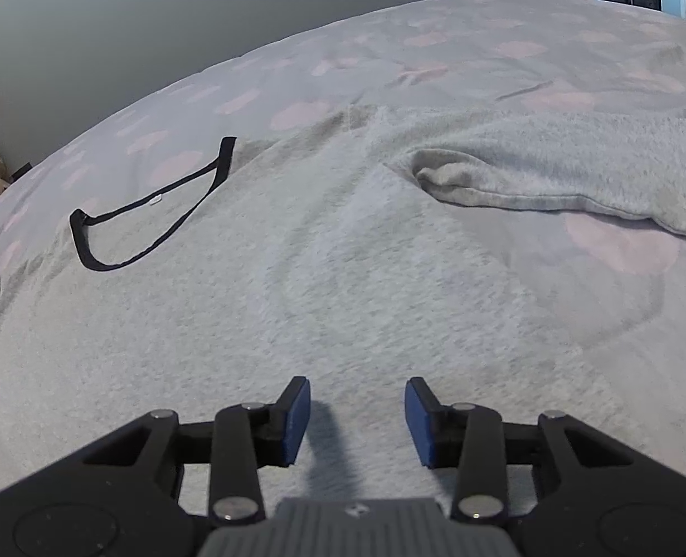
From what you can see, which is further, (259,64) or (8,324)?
(259,64)

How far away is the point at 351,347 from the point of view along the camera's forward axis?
0.163 metres

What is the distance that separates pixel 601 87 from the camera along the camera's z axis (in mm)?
262

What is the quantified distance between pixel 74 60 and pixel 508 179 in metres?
1.969

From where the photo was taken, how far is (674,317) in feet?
0.389

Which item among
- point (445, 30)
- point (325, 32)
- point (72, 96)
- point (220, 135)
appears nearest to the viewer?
point (220, 135)

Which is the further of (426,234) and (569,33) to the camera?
(569,33)

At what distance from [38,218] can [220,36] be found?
1416mm

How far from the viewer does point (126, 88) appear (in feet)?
4.945

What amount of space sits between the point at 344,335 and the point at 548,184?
131mm

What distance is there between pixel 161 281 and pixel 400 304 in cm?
14.8

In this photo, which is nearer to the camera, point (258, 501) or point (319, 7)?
point (258, 501)

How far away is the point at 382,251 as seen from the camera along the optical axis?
0.189 meters

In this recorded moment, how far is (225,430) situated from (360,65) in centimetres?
45.3

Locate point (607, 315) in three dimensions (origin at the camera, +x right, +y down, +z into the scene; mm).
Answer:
(99, 14, 132)

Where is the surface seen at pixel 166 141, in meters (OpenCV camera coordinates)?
(-0.208, -0.161, 0.438)

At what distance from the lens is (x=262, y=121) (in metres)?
0.376

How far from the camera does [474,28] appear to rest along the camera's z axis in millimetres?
470

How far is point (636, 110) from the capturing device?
228 mm

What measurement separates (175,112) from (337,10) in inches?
52.04

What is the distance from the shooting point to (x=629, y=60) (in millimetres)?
299

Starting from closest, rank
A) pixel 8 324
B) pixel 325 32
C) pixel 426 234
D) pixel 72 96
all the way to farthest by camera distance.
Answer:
pixel 426 234
pixel 8 324
pixel 325 32
pixel 72 96

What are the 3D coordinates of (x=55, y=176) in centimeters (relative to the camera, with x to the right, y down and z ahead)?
(-49.5, -17.6, 57.1)
